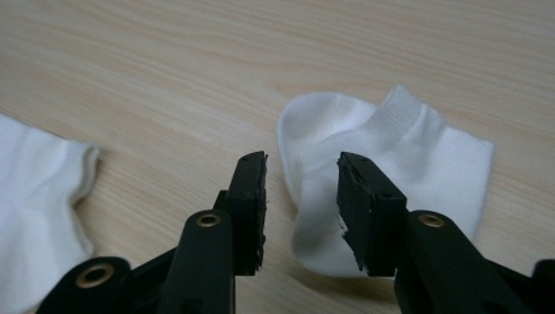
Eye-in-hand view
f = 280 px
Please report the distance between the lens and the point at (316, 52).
Depth: 191 mm.
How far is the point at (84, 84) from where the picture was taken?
It's about 184 mm away.
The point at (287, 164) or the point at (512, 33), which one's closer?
The closer one is the point at (287, 164).
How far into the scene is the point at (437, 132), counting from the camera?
I'd estimate 130 mm.
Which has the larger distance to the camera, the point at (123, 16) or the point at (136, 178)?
The point at (123, 16) sits farther back.
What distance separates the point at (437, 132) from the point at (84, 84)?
About 210 mm, straight-line.
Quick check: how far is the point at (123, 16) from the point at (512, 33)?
Close to 284 mm.
